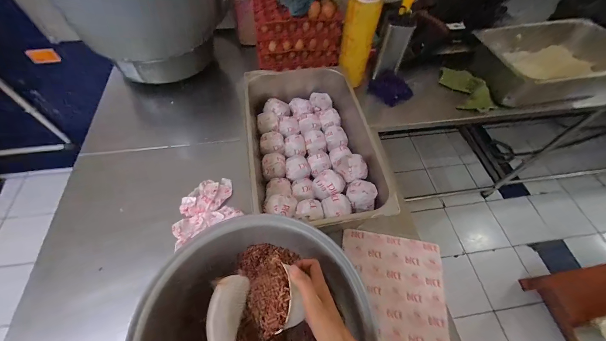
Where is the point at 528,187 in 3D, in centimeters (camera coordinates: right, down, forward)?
(155.0, 11.5, 175.8)

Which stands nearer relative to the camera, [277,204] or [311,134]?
[277,204]

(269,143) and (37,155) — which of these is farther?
(37,155)

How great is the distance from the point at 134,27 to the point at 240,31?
0.391 meters

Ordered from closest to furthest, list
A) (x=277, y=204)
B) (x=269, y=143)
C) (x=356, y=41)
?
(x=277, y=204) → (x=269, y=143) → (x=356, y=41)

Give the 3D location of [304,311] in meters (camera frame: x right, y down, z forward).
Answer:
(0.001, 0.185, 0.335)

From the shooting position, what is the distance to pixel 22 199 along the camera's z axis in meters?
1.568

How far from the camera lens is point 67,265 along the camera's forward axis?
1.979 ft

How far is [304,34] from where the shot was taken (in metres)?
0.870

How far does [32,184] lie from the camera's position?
1.598 m

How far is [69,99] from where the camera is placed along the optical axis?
1.654 metres

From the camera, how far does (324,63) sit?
965 mm

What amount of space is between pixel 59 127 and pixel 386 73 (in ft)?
6.907

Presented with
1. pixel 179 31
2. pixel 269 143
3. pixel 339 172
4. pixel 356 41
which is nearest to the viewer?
pixel 339 172

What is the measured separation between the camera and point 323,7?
82.0cm

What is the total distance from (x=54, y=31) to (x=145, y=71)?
669 mm

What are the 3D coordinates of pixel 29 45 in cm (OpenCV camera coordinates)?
(-153.7, -70.4, 143.8)

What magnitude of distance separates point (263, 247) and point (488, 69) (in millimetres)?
1086

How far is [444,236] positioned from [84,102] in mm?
2446

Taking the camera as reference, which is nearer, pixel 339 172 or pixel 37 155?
pixel 339 172

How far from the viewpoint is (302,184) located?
0.708m

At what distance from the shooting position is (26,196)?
1578 millimetres

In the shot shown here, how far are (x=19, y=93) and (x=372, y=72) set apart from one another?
2030mm
